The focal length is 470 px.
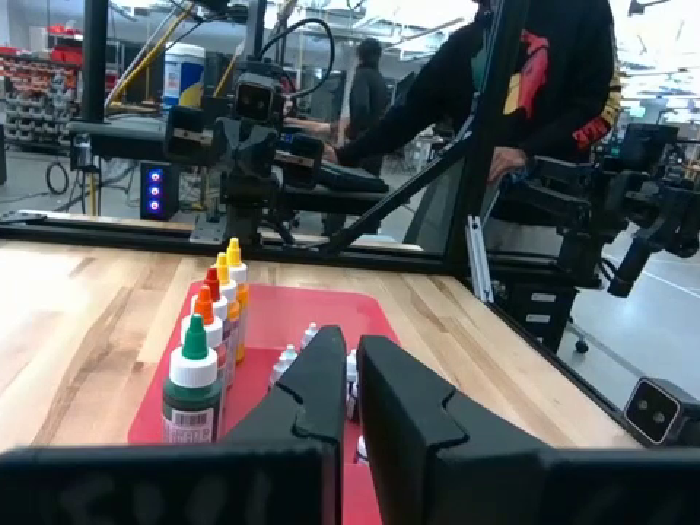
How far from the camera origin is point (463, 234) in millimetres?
771

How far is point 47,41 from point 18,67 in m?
0.392

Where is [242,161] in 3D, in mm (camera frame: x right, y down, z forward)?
(-126, -119, 545)

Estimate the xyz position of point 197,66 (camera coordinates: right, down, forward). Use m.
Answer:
(-0.382, -0.490, 1.151)

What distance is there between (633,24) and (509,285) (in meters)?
4.378

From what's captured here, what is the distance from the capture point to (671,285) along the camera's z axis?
3380 mm

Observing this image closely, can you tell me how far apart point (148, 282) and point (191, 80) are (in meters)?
0.788

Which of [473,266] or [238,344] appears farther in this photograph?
[473,266]

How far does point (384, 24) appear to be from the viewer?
3818mm

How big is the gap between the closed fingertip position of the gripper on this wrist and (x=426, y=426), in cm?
4.7

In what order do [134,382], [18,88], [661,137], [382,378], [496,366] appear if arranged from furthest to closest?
[18,88] > [661,137] > [496,366] > [134,382] > [382,378]

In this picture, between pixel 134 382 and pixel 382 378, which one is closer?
pixel 382 378

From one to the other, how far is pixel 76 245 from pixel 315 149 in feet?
1.187

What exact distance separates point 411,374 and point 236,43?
4.162 ft

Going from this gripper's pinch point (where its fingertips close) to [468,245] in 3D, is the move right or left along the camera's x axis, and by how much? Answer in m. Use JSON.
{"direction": "right", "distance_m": 0.182}

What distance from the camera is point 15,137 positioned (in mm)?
3659

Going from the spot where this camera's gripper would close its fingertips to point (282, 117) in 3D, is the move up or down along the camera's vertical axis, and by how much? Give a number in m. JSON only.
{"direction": "up", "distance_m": 0.198}

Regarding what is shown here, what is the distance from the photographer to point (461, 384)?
46.5 centimetres

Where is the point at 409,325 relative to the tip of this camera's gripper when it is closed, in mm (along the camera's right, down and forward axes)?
(66, 55, 451)

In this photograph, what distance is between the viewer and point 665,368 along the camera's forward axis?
2.186 meters

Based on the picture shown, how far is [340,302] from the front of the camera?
51.2cm

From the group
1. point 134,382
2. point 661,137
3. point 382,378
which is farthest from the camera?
point 661,137

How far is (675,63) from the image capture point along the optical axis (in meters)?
4.035

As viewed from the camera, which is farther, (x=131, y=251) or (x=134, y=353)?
(x=131, y=251)

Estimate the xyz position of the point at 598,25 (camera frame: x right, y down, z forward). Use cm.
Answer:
(47.6, -45.7, 94.5)

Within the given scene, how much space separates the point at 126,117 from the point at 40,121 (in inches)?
133.86

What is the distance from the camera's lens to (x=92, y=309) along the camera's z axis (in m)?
0.471
